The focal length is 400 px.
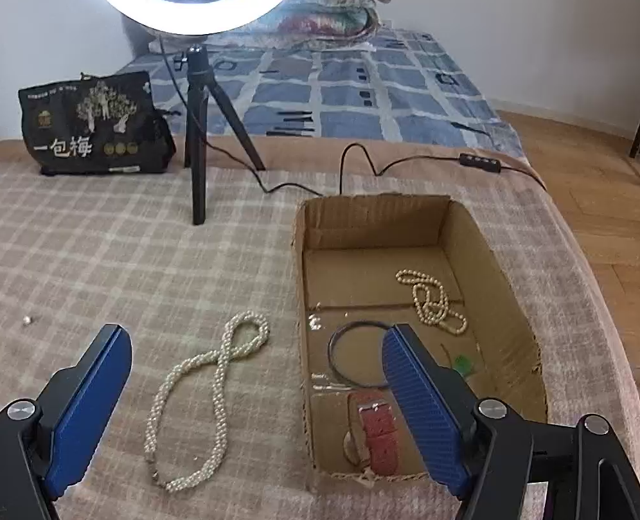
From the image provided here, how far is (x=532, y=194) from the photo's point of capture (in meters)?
0.501

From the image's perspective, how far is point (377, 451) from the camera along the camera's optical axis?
0.218 meters

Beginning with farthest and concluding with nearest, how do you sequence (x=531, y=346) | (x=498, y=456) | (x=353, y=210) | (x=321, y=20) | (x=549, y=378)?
(x=321, y=20) → (x=353, y=210) → (x=549, y=378) → (x=531, y=346) → (x=498, y=456)

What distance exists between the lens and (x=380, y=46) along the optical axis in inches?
44.79

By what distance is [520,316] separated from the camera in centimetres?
28.7

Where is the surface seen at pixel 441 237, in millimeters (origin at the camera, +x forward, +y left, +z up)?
(417, -133, 22)

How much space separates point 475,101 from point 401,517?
85.8cm

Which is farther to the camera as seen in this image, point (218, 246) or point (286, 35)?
point (286, 35)

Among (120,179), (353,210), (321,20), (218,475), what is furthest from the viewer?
(321,20)

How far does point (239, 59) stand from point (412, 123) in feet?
1.819

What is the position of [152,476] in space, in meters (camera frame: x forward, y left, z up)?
(0.240, 0.114, -0.163)

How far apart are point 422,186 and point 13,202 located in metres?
0.591

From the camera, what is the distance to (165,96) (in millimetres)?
768

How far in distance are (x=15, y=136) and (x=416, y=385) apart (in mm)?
877

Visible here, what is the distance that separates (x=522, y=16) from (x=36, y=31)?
1.738 meters

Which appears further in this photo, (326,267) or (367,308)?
(326,267)

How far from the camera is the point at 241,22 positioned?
34.3cm

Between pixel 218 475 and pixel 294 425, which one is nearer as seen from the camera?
pixel 218 475

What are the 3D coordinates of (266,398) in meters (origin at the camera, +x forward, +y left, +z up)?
(0.297, 0.039, -0.109)

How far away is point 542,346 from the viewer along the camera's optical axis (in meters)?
0.335

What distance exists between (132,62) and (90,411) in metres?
1.250

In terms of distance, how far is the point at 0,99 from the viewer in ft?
1.788

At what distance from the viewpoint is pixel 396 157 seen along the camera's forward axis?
0.568 metres
